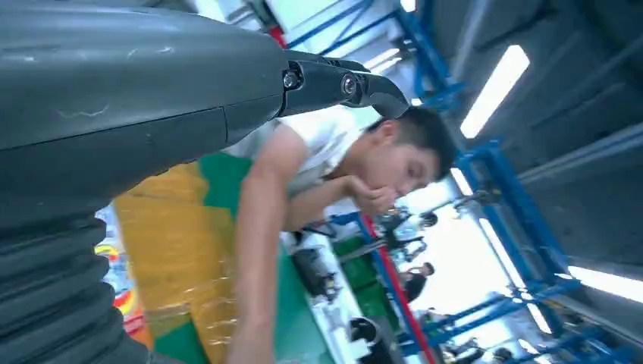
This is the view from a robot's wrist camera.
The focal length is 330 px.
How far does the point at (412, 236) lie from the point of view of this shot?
about 379.6 centimetres

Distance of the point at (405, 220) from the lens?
about 384.8 centimetres

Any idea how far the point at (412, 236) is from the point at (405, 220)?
about 20.8 centimetres

